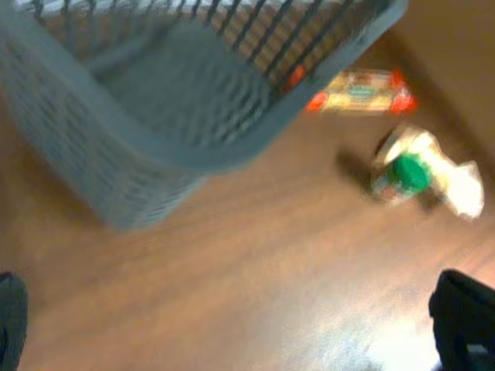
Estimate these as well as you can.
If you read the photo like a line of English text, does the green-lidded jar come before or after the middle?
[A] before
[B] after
B
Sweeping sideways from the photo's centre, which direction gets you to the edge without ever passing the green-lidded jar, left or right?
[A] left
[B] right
A
